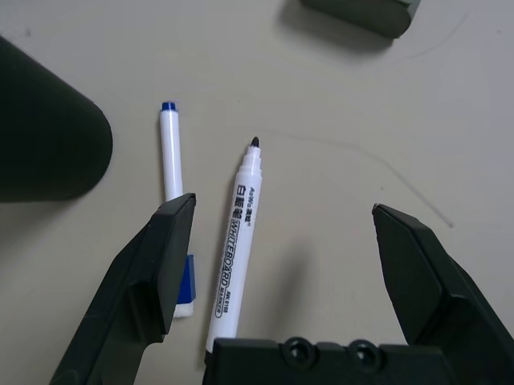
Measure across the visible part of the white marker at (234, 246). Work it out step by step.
Physical size ≈ 1.3 cm
Edges: (224, 245), (249, 249)
Size in pixels = √((249 - 224)² + (249 - 245)²) = 25 px
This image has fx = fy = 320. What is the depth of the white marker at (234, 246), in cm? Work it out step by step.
Distance = focal length × physical size / size in pixels = 320 × 1.3 / 25 = 16.6 cm
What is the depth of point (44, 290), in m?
0.17
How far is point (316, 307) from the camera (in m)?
0.17
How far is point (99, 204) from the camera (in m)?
0.18
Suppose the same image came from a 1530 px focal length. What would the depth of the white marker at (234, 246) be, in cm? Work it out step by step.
Distance = focal length × physical size / size in pixels = 1530 × 1.3 / 25 = 79.6 cm
